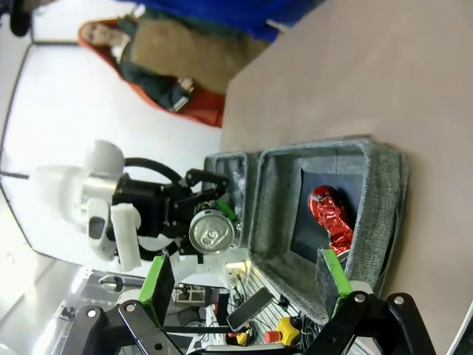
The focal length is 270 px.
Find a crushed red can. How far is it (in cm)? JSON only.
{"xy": [326, 206], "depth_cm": 37.3}
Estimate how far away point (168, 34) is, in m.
1.21
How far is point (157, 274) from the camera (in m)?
0.13
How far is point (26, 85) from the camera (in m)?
1.31
